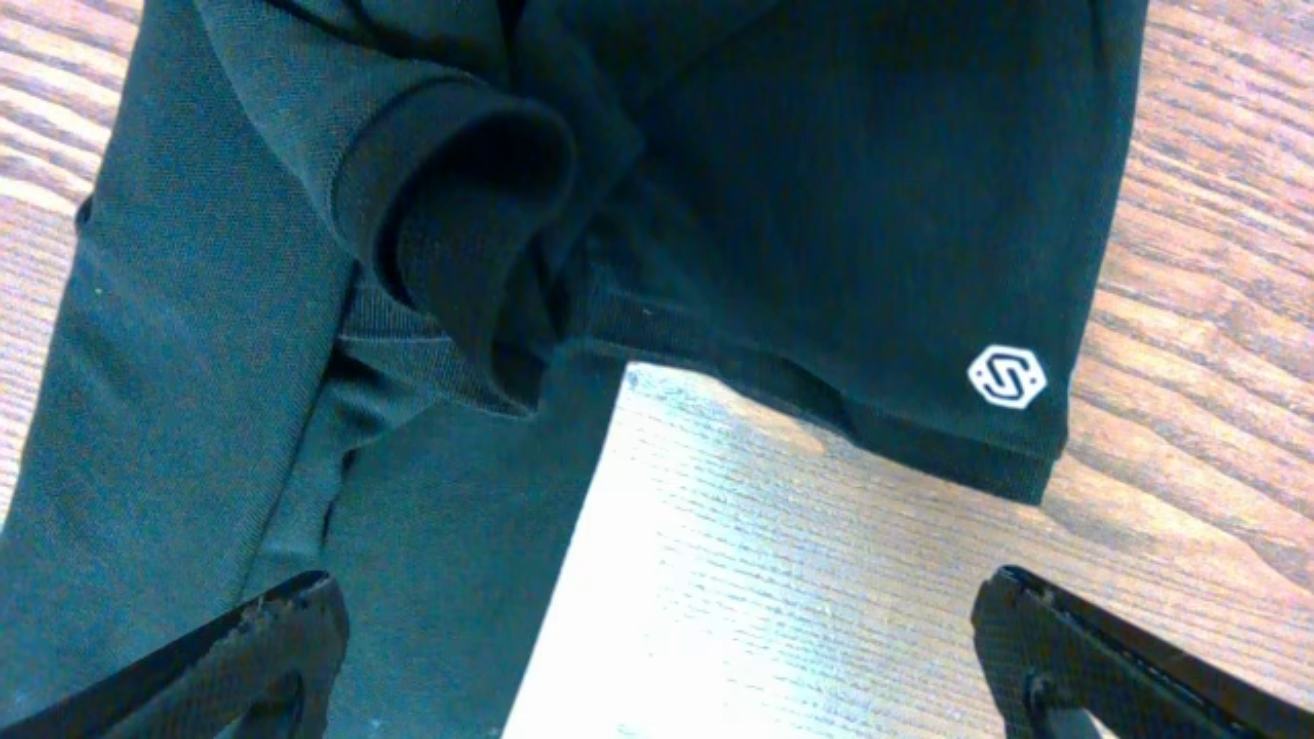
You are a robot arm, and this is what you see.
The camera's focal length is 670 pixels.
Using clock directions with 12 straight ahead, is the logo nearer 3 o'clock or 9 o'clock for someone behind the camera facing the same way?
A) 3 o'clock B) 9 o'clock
A)
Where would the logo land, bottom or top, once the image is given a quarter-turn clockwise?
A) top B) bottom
B)
